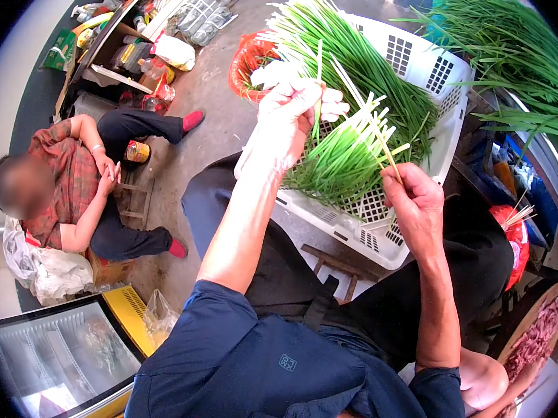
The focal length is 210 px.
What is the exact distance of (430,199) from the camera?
0.193 m

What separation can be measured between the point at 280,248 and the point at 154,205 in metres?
0.951

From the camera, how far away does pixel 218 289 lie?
0.952 ft

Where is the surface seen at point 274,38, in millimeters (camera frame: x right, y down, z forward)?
(-10, -315, 301)

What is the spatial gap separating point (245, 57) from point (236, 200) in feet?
1.920

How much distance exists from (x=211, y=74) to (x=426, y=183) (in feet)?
3.620

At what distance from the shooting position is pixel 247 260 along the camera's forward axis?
0.307 metres

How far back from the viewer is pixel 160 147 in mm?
1029

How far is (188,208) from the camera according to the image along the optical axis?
33.8 centimetres

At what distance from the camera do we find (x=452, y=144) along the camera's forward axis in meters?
0.268

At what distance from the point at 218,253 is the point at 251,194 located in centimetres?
9.8

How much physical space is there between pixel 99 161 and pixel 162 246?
493mm

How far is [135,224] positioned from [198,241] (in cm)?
103.5

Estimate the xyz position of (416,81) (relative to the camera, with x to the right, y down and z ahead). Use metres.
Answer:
(0.350, -0.332, 0.394)

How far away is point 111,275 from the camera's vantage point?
91.8 cm

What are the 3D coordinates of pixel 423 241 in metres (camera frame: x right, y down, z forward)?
(0.163, 0.036, 0.201)

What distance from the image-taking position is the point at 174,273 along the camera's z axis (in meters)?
0.963

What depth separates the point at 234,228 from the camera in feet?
0.941
